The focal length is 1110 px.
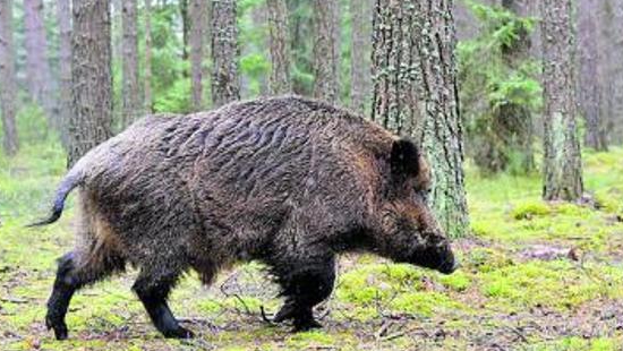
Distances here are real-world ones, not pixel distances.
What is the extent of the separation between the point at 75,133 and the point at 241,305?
7.85 meters

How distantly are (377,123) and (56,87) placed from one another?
1683 inches

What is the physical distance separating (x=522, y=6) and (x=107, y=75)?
7.34 meters

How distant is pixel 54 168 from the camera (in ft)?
85.1

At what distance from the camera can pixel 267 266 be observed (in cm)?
772

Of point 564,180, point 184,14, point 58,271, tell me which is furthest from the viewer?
point 184,14

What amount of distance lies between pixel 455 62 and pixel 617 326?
3.35 m

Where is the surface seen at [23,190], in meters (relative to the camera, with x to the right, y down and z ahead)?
(-5.09, 0.27, 19.67)

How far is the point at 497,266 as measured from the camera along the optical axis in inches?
357

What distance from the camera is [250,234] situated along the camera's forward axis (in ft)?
23.9

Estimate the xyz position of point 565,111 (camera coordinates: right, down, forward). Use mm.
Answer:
(3297, -830, 14361)

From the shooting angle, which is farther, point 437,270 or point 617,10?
point 617,10

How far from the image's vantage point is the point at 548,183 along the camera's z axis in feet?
48.1

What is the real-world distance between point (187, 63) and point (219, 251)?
2182 cm

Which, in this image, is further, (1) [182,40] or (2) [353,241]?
(1) [182,40]

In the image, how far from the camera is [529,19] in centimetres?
1823

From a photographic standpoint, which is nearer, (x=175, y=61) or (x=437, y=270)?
(x=437, y=270)

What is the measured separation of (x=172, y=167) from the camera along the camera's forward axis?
23.5 feet

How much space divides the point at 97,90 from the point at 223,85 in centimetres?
176

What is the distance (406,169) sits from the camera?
7.74 meters

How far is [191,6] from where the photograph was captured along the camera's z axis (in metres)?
25.5

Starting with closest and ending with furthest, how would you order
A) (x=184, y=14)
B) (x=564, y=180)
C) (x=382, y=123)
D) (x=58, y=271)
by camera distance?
(x=58, y=271) < (x=382, y=123) < (x=564, y=180) < (x=184, y=14)

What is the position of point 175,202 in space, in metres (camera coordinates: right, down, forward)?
(-0.87, 0.17, 7.10)
